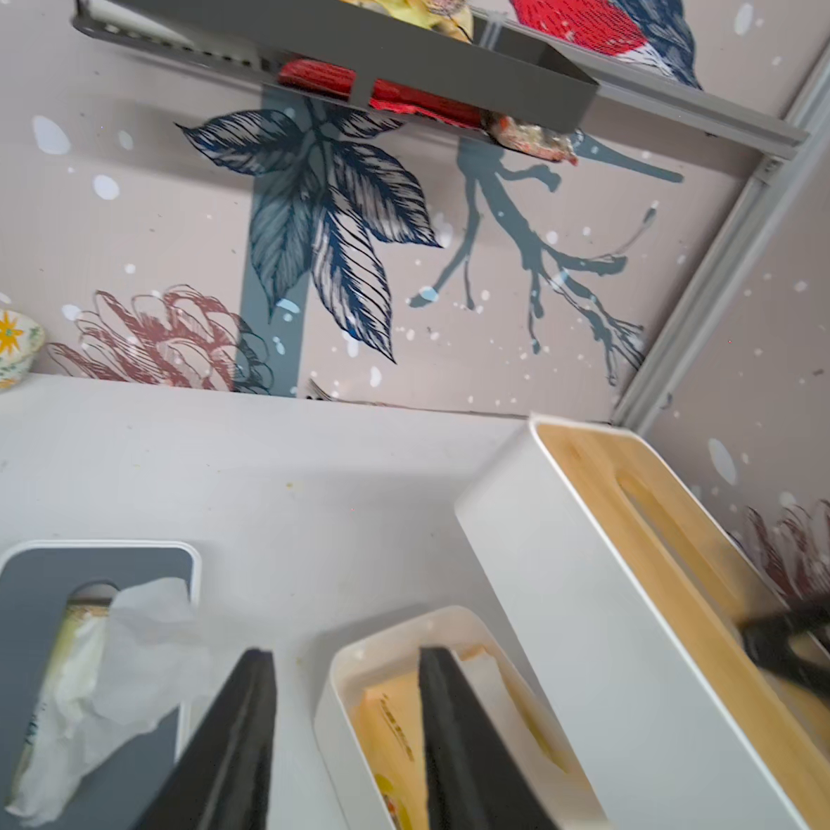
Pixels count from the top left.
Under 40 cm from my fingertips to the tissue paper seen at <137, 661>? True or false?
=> true
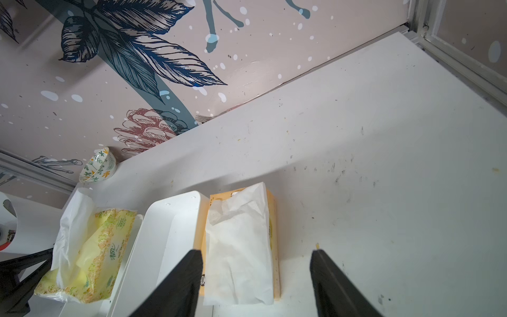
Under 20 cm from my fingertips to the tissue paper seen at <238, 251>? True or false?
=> true
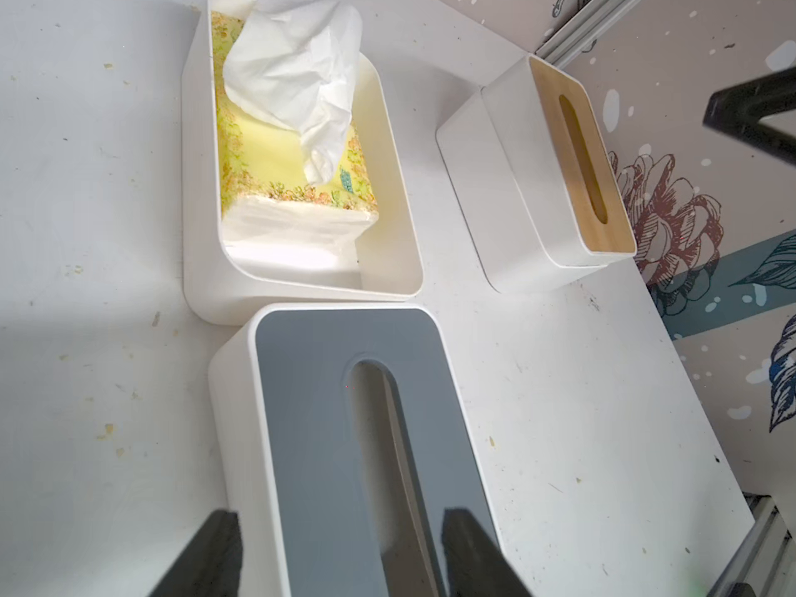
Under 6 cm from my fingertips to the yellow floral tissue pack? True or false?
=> false
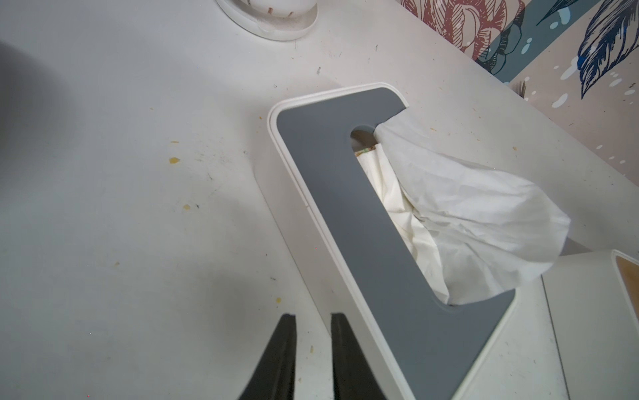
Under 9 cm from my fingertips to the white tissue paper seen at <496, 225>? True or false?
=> false
